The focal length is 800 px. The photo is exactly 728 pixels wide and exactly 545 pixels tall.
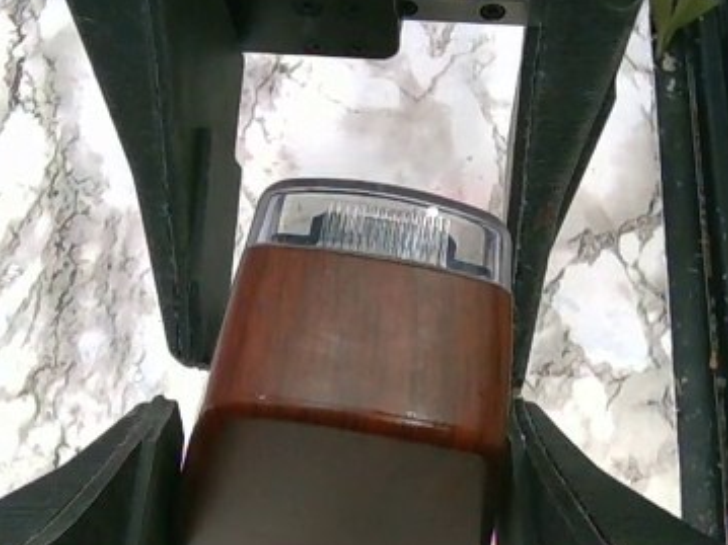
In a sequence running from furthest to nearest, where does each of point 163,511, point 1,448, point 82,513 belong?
point 1,448 > point 163,511 > point 82,513

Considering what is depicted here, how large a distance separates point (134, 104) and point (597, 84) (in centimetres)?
7.8

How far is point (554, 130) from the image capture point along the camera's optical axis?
134 mm

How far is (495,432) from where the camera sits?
10.1 cm

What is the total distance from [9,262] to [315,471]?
265mm

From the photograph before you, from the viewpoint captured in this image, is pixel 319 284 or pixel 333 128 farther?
pixel 333 128

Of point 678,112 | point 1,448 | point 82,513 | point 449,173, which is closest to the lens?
point 82,513

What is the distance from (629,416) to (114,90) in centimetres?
24.8

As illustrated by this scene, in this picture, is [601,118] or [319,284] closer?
[319,284]

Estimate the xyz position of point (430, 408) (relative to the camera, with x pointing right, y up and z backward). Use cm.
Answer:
(0.8, -1.7, -9.8)

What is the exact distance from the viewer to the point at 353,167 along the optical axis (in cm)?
36.7

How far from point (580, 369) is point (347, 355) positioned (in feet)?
0.80

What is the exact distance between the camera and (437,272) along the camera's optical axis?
0.11 meters

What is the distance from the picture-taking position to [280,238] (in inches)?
4.34

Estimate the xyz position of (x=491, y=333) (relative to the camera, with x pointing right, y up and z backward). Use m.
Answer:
(0.017, -0.008, -0.108)

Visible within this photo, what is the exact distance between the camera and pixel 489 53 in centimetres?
41.2

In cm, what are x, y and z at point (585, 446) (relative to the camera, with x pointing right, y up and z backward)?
(8.7, -6.9, -30.7)

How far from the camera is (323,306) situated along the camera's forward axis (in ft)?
0.34

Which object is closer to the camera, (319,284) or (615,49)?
(319,284)

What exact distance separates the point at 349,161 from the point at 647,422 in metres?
0.17

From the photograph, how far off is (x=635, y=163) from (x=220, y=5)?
0.890 ft

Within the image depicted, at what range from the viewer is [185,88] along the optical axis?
145 mm

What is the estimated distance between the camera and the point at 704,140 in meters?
0.40
